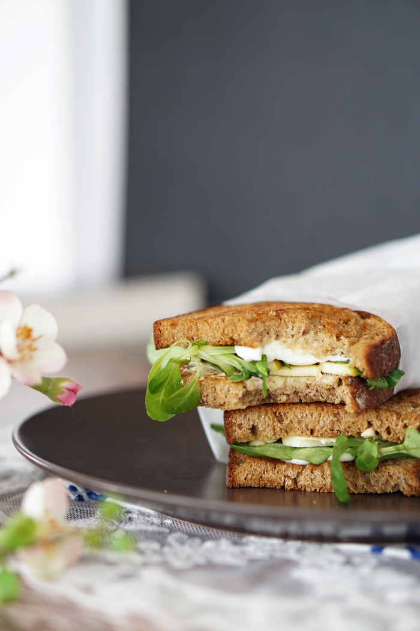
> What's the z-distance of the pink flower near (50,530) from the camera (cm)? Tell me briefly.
Estimated at 33 centimeters.
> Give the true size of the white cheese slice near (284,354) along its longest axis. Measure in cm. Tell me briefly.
5 centimeters end to end.
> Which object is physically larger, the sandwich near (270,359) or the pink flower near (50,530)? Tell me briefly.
bigger is the sandwich
